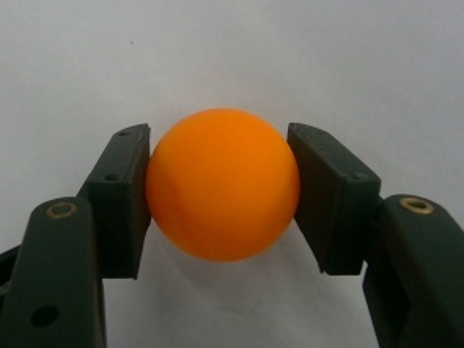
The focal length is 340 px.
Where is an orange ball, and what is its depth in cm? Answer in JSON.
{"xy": [220, 170], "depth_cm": 8.5}
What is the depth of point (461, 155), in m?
0.117
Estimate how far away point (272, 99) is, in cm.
12.2
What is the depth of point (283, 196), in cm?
8.8
